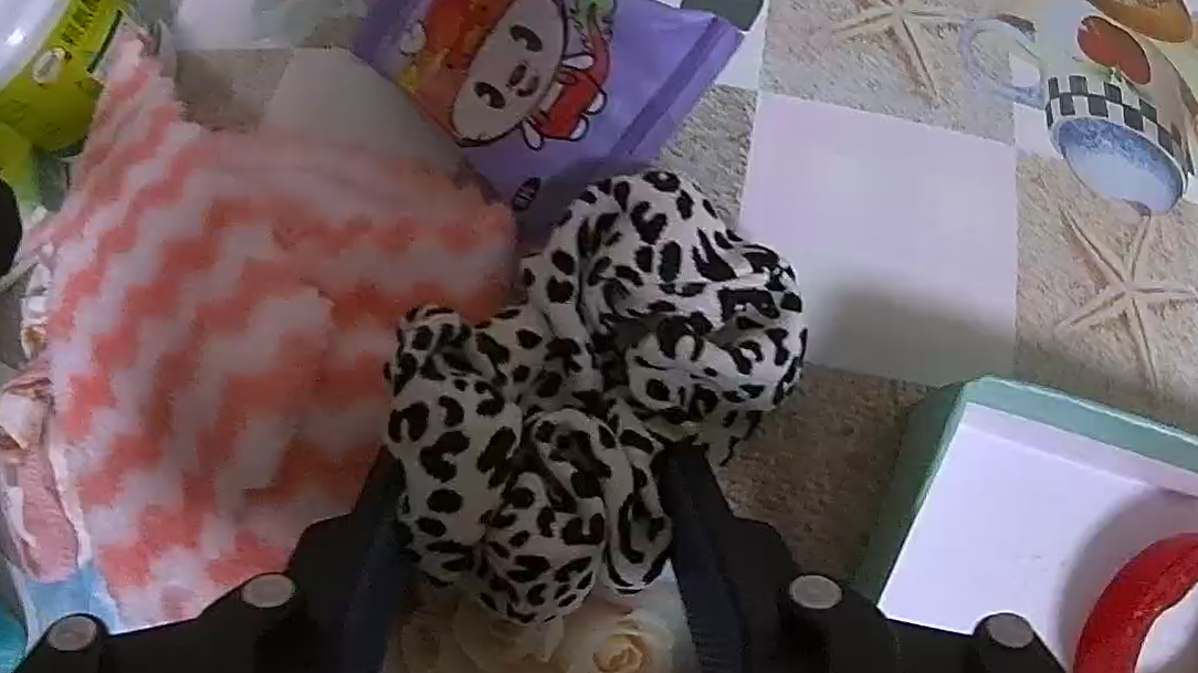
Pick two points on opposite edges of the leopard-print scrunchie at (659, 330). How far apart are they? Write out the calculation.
Physical size: about 8.1 cm
Edge pixels: (435, 579), (708, 202)
Size in the image = sqrt((708 - 435)^2 + (579 - 202)^2) = 465 px
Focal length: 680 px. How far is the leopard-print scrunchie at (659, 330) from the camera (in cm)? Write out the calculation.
Distance = focal length * physical size / size in the image = 680 * 8.1 / 465 = 11.8 cm
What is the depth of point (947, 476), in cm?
11.1
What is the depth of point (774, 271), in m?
0.118
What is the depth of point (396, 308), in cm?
12.5
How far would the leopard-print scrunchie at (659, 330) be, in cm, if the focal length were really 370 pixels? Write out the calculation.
Distance = focal length * physical size / size in the image = 370 * 8.1 / 465 = 6.4 cm
